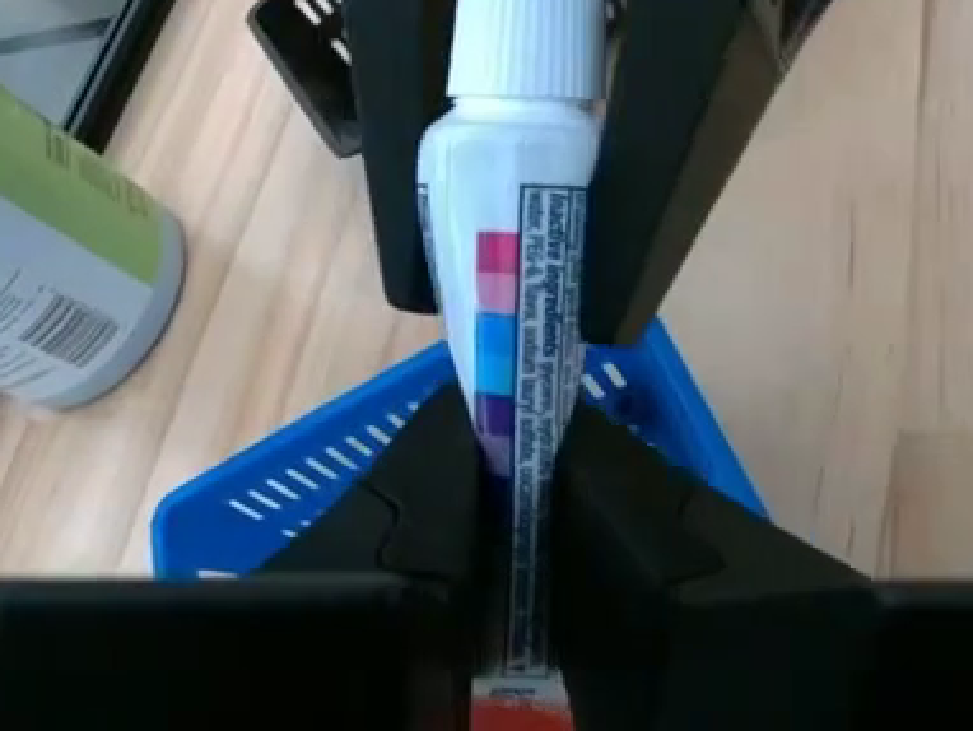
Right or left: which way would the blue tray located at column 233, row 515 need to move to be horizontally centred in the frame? right
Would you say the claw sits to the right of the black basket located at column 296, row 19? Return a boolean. true
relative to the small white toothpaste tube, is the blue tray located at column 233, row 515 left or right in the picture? left
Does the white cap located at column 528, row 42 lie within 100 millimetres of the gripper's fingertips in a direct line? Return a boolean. true
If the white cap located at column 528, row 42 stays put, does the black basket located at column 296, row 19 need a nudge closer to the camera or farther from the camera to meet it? closer
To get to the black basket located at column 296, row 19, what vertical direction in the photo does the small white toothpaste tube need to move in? up
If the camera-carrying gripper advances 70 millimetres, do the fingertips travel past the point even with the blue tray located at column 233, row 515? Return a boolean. false
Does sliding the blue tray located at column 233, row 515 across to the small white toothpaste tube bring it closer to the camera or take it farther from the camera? closer
